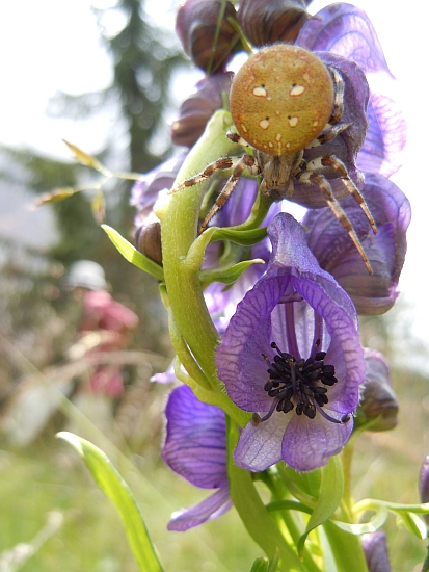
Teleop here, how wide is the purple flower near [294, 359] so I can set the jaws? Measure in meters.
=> 0.019 meters
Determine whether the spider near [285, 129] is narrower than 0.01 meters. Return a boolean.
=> False
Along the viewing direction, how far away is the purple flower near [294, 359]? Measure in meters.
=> 0.118 meters
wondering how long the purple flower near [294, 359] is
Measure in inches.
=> 1.3 inches
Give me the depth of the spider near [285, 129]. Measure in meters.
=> 0.112 meters
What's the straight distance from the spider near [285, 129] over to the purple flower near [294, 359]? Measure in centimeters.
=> 3.1 centimeters
